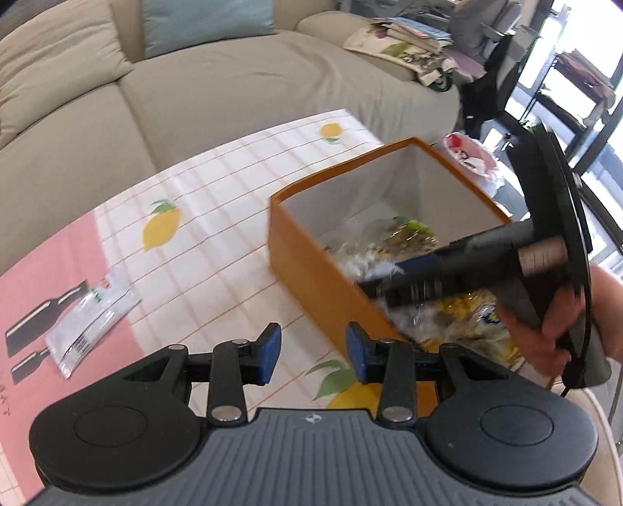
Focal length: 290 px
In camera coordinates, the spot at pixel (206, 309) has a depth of 29.6 cm.
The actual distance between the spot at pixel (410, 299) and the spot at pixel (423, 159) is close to 22.2 cm.
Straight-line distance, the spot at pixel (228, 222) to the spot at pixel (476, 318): 32.2 cm.
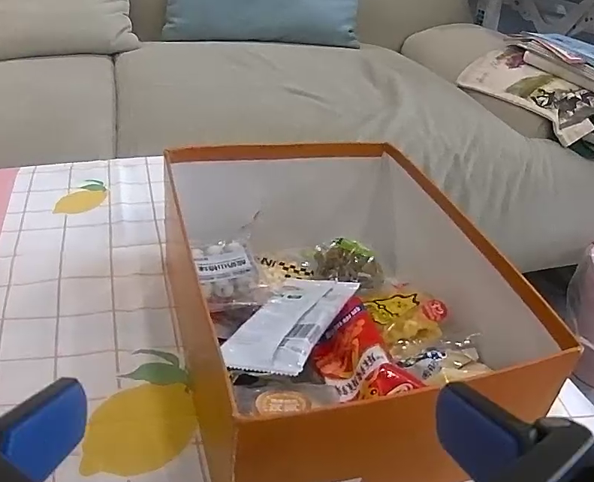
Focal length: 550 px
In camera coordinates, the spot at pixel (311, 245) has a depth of 57.4 cm.
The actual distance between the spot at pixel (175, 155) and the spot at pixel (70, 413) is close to 38.4 cm.
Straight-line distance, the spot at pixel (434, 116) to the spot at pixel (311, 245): 49.2 cm.
